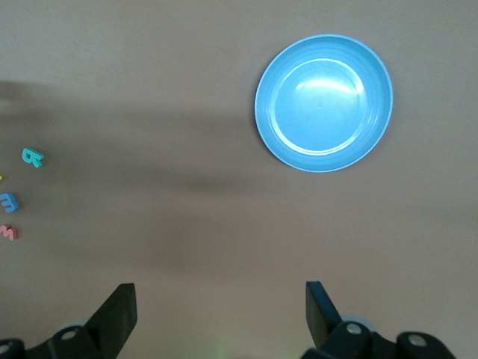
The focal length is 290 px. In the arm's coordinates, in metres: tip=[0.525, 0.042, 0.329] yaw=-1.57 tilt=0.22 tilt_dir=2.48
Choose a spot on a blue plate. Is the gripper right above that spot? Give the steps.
Blue plate: pixel (324, 96)
Where the gripper would land: (259, 159)
Gap right in the image ≈ 0.098 m
Gap up in the image ≈ 0.099 m
Image right, in the arm's axes = (cos(yaw), sin(yaw)) = (cos(-1.57), sin(-1.57)) = (0.001, -1.000)
Image up, in the arm's axes = (-sin(yaw), cos(yaw)) = (1.000, 0.001)
Move = gap right · image right + gap up · image up = 0.098 · (0.001, -1.000) + 0.099 · (1.000, 0.001) = (0.099, -0.098) m
Goal = tip + move = (0.525, 0.042) + (0.099, -0.098) = (0.624, -0.056) m
Distance to move = √(0.099² + (-0.098)²) = 0.139 m
Lined up (within 0.02 m)? 0.139 ≥ 0.02, so no
